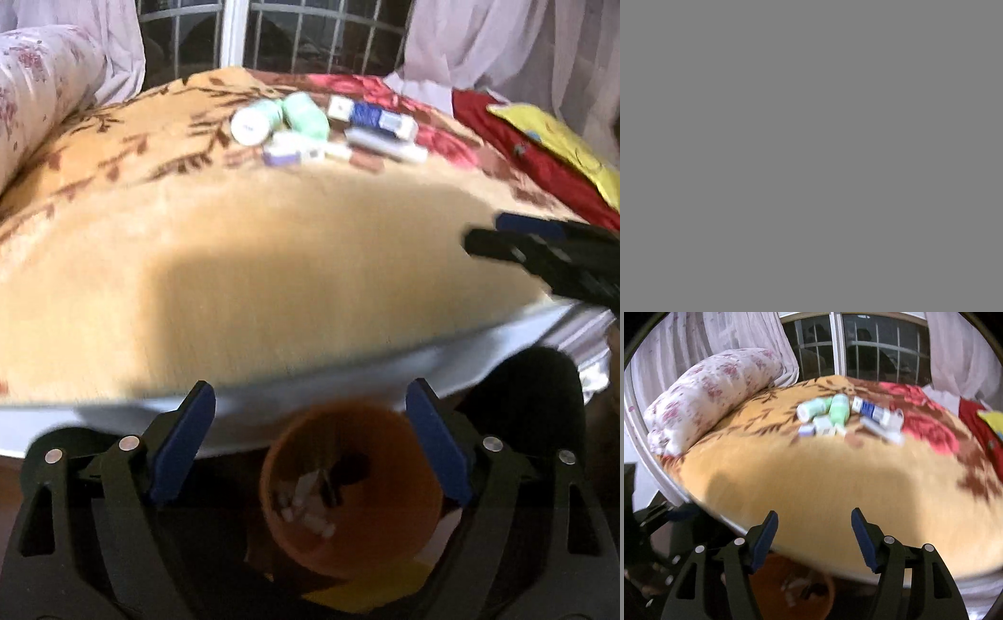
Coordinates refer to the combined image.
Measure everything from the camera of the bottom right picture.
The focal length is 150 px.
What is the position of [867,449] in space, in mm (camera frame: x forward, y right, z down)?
(255, 96, -50)

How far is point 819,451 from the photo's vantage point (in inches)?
9.11

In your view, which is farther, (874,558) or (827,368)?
(827,368)

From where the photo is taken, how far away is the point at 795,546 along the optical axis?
0.147 meters

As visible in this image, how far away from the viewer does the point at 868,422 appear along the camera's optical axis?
0.291 m

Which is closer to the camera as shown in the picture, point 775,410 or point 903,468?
point 903,468

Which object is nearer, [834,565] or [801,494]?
[834,565]

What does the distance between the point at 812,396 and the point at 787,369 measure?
34.4cm

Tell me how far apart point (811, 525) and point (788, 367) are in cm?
77.6

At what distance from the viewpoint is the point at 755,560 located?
2.47 inches

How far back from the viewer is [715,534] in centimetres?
26.7

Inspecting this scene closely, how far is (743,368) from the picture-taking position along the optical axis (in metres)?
0.401

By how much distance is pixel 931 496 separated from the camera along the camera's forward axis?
143 millimetres

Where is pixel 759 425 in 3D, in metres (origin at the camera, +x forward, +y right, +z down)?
(0.359, -0.150, -0.138)

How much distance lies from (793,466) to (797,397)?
385 millimetres

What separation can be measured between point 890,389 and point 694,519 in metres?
0.800

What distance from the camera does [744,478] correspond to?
0.201 meters

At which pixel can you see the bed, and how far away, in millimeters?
(837,482), 174 millimeters
